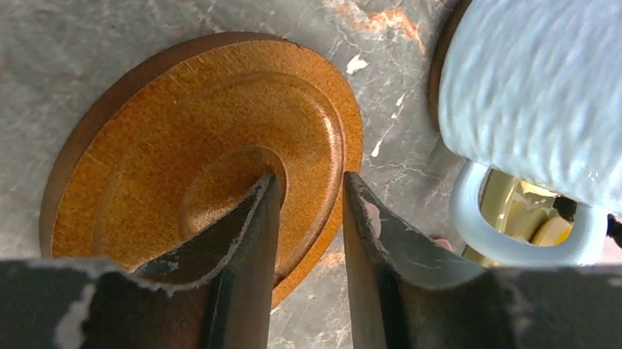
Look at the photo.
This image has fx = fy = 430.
To shrink the gap between the orange-brown disc at (x=231, y=110) and the mug at (x=583, y=84), which way in the picture should the orange-brown disc at (x=231, y=110) be slid, right or left?
Answer:
right
Which side of the orange-brown disc at (x=231, y=110) is the inner side, facing the mug at (x=583, y=84), in the image, right or left?
Answer:
right
